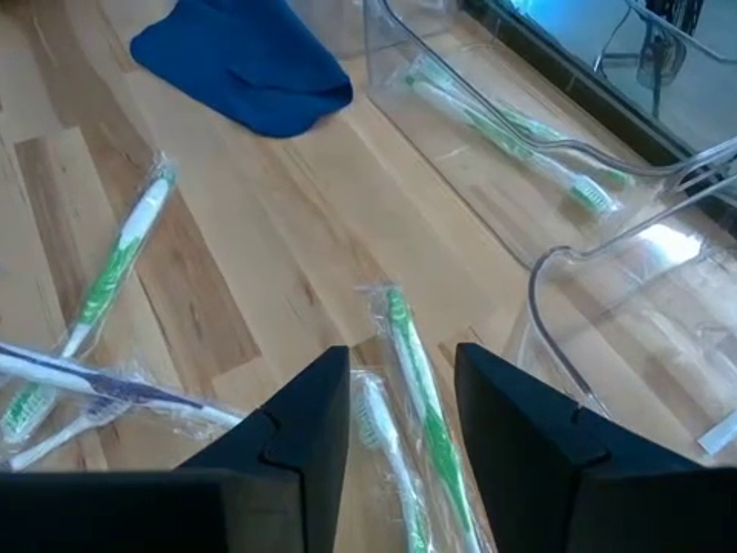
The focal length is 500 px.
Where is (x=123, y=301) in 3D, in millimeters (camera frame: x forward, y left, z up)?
(276, 137, -14)

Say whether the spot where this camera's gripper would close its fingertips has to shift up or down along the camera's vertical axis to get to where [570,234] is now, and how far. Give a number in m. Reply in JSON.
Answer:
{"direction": "up", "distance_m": 0.046}

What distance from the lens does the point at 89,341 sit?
26.0 cm

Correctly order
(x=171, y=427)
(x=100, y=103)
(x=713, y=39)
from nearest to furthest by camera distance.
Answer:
(x=171, y=427) → (x=100, y=103) → (x=713, y=39)

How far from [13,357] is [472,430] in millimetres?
228

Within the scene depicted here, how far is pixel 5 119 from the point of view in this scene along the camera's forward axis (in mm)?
352

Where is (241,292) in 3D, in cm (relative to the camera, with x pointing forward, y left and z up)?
(28.5, 7.3, -0.9)

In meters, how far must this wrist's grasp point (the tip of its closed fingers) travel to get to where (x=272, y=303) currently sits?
0.18

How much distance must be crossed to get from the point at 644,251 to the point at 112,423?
1.074ft

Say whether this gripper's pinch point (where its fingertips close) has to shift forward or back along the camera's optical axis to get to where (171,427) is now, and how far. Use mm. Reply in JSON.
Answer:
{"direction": "forward", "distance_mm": 129}

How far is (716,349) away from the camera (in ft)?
0.94

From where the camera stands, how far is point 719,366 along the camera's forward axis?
280mm

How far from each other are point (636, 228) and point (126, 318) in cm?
32.5

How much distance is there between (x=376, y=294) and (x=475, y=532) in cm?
13.3

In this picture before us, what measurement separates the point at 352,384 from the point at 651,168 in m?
0.28

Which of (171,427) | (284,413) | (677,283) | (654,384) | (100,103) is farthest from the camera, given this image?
(100,103)

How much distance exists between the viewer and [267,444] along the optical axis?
0.06 m

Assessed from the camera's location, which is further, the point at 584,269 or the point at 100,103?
the point at 100,103

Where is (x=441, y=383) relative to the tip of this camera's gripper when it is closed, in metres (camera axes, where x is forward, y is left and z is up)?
(0.152, -0.028, -0.037)

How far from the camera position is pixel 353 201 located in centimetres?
33.1

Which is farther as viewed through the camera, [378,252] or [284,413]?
[378,252]

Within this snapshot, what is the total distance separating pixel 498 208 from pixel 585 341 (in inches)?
4.17

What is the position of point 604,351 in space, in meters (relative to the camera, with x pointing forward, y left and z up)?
(0.280, -0.132, -0.042)

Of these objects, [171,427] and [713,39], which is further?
[713,39]

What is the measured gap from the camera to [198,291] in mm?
283

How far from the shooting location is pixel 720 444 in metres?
0.25

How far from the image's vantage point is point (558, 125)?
1.292 feet
